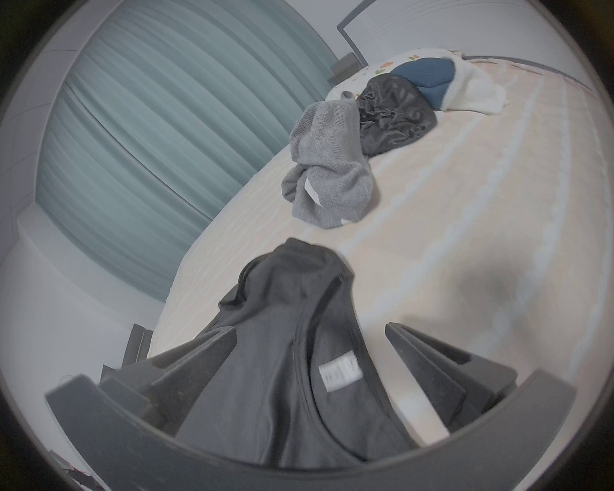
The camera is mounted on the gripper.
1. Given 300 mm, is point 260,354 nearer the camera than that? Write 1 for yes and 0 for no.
1
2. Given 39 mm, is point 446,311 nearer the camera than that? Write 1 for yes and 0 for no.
0
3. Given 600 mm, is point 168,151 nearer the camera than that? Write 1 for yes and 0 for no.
0
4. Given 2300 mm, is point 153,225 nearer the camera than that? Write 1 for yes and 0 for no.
1
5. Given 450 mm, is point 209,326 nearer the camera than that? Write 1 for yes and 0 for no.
1
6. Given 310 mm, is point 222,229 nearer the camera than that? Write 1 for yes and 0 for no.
0
